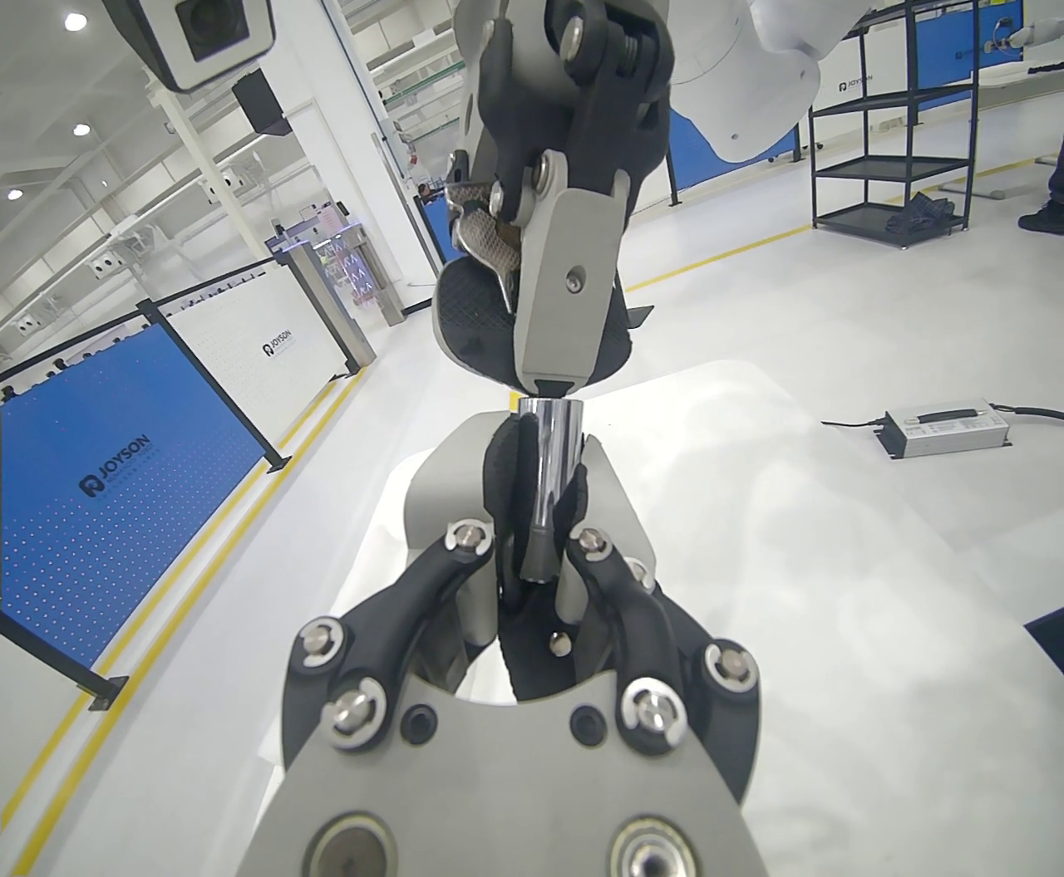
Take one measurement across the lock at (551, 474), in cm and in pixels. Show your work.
Actual size: about 4.8 cm
Endpoints: (551, 398), (551, 580)
Size in pixels = 580 - 398 = 182 px
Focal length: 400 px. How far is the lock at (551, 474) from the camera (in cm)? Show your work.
Depth = focal length * actual size / size in pixels = 400 * 4.8 / 182 = 10.5 cm
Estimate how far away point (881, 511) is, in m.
0.325
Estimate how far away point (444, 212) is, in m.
4.743
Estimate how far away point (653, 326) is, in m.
2.258
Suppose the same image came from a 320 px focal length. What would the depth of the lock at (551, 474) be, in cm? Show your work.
Depth = focal length * actual size / size in pixels = 320 * 4.8 / 182 = 8.4 cm
